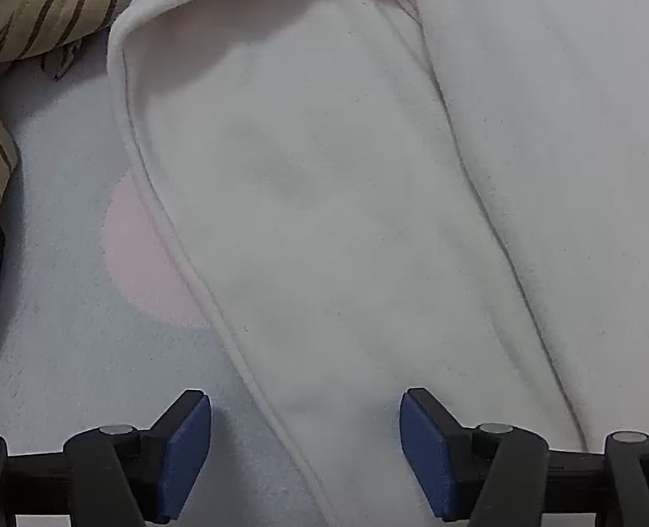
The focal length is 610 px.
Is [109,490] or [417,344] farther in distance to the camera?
[417,344]

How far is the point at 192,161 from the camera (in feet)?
0.652

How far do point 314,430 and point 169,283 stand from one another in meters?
0.063

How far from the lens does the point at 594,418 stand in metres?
0.162

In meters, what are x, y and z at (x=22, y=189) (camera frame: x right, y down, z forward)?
(-0.109, -0.026, 0.201)

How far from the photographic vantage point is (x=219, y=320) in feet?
0.593

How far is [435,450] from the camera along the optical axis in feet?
0.375

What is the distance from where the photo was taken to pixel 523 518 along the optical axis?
2.95 inches

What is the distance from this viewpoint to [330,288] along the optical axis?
18.2cm

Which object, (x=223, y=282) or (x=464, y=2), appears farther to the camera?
(x=464, y=2)

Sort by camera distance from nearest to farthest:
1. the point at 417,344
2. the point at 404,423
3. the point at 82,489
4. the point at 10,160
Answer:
the point at 82,489 → the point at 404,423 → the point at 417,344 → the point at 10,160

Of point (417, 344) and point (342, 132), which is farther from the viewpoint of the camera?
point (342, 132)

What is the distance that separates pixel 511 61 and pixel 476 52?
0.013m

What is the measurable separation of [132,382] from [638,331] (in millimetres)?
155

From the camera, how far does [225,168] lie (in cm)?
19.7

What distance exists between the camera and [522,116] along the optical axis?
19.5 cm

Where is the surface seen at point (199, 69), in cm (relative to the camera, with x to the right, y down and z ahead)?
(-4.5, -7.0, 21.0)

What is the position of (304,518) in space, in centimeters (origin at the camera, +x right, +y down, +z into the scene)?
(-0.5, 7.1, 16.1)

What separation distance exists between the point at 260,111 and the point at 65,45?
0.089 m

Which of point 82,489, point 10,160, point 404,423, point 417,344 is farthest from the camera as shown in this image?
point 10,160

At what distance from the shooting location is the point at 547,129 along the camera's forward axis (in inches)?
7.60

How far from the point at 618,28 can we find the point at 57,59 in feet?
0.723

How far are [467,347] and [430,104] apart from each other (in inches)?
3.26
